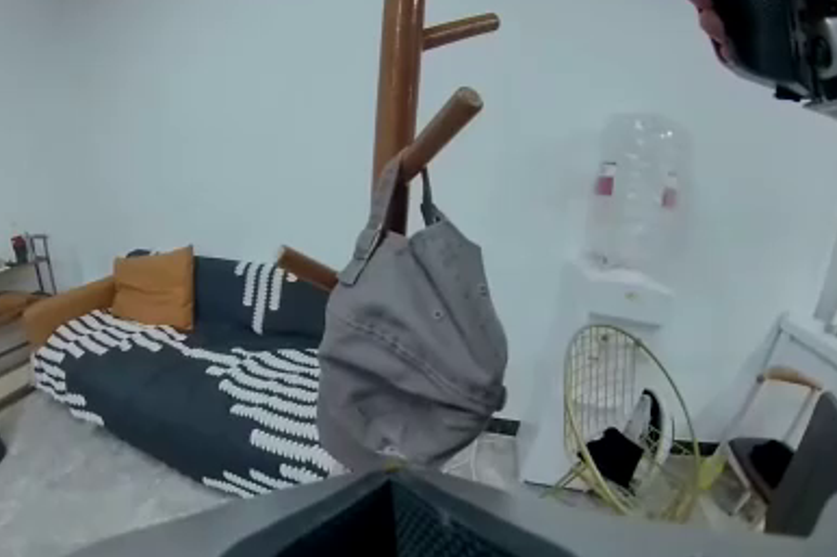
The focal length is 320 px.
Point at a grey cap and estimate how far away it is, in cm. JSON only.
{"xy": [413, 352], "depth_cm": 19.3}
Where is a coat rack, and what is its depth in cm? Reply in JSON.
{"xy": [404, 22], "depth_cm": 19.8}
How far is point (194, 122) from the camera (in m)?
1.232
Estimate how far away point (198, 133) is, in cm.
124.7
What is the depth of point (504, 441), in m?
1.406
